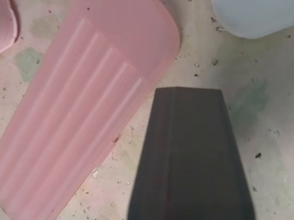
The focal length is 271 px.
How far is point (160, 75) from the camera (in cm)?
17.5
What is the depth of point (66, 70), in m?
0.19
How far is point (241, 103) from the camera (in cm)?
16.8
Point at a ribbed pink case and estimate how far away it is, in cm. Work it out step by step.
Location: (82, 113)
Endpoints: (35, 72), (125, 126)
Apparent size = √((125 - 35)² + (126 - 72)²) = 105 px
Real size ≈ 7.9 cm
Distance = focal length · real size / apparent size = 271 · 7.9 / 105 = 20.4 cm
